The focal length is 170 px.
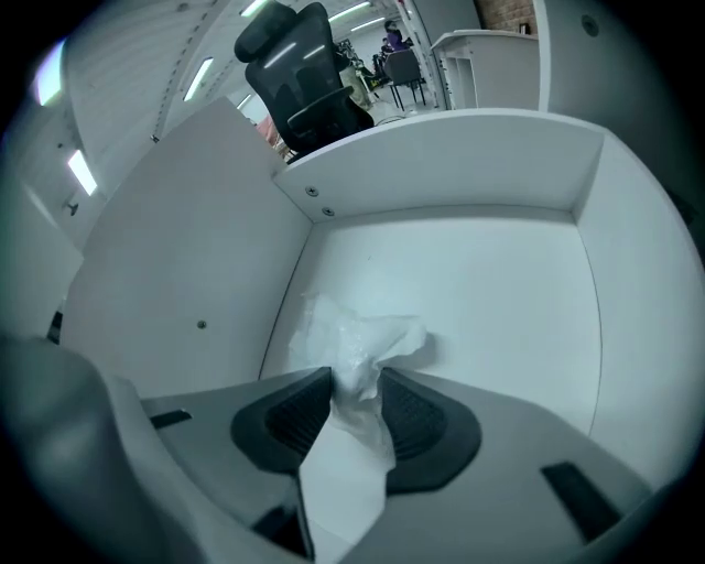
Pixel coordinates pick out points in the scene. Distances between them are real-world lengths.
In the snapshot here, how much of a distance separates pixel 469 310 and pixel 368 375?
83mm

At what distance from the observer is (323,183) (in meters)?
0.149

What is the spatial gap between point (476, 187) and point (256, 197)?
0.662 ft

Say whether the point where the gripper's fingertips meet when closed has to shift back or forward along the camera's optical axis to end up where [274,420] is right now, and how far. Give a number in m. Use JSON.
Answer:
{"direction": "back", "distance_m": 0.055}

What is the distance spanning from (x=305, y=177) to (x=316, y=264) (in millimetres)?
94

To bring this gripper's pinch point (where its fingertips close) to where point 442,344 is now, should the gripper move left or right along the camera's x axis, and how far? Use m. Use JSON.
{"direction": "right", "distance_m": 0.065}

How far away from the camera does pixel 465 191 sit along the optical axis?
11.1 cm

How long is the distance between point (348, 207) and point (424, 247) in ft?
0.306

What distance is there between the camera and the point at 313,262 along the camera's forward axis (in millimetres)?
188

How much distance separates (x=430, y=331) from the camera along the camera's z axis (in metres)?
0.109

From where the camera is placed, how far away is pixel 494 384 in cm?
7.8

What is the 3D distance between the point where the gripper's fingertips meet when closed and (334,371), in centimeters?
1.1

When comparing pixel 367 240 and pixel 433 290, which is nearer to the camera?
pixel 433 290

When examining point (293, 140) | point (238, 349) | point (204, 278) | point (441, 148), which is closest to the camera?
point (441, 148)

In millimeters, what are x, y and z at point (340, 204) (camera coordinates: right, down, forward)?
(-18, -90, 170)

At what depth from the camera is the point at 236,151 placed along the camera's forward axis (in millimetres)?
111

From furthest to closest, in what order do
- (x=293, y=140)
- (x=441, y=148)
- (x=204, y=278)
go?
(x=293, y=140) → (x=204, y=278) → (x=441, y=148)

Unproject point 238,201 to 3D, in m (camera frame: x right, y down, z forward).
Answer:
(-0.112, -0.081, 0.127)

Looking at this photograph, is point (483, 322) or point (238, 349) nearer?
point (483, 322)

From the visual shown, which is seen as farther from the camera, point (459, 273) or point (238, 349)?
point (238, 349)

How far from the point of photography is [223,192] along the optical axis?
0.112 meters

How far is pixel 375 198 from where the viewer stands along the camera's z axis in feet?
0.494

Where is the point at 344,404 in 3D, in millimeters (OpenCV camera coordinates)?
(-9, 83, 102)

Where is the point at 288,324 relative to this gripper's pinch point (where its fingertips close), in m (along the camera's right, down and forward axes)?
(-0.069, -0.011, 0.065)

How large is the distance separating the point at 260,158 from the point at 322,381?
0.214 metres

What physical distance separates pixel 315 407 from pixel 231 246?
0.149 metres

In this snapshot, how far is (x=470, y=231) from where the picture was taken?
0.118 metres
